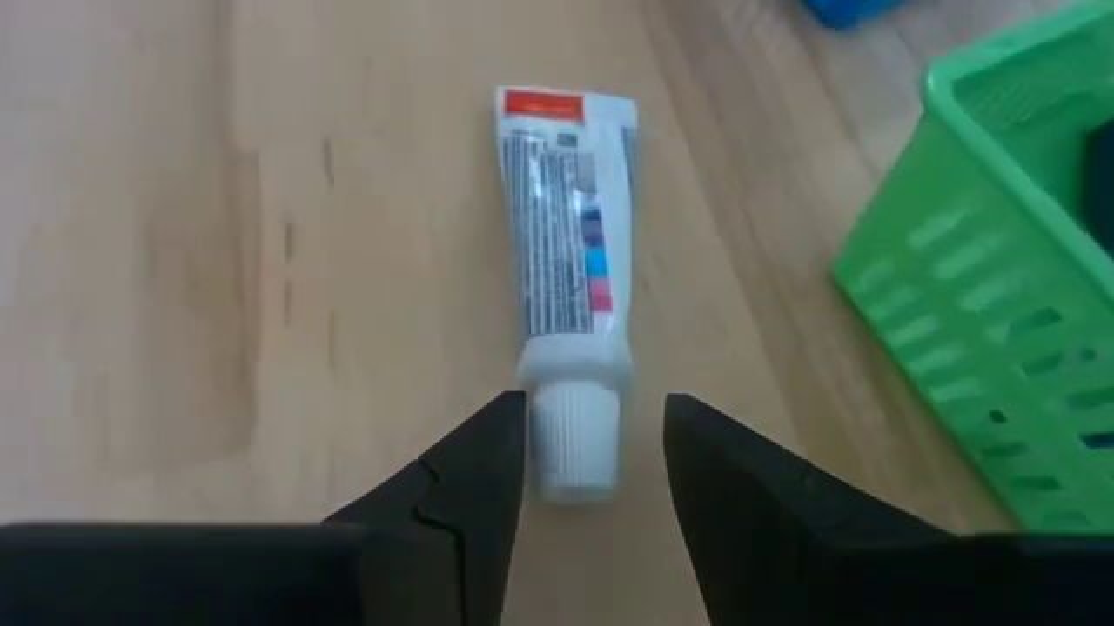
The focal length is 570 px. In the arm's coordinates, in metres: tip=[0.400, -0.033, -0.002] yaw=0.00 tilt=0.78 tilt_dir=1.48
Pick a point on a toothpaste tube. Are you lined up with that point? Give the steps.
Toothpaste tube: pixel (561, 383)
Going straight down, the gripper lands at: (607, 414)
Offset right in the picture ≈ -0.009 m
Offset up in the picture ≈ 0.003 m
Picture right, in the arm's axes = (cos(yaw), sin(yaw)) = (cos(0.00), sin(0.00)) = (1.000, 0.000)
Picture up, in the arm's axes = (-sin(yaw), cos(yaw)) = (0.000, 1.000)
Move = offset right × picture right + offset up × picture up = -0.009 × (1.000, 0.000) + 0.003 × (0.000, 1.000) = (-0.009, 0.003) m
New position = tip + move = (0.400, -0.033) + (-0.009, 0.003) = (0.391, -0.030) m
Length of the move = √((-0.009)² + 0.003²) = 0.009 m
Lined up (within 0.02 m)? 0.009 < 0.02, so yes
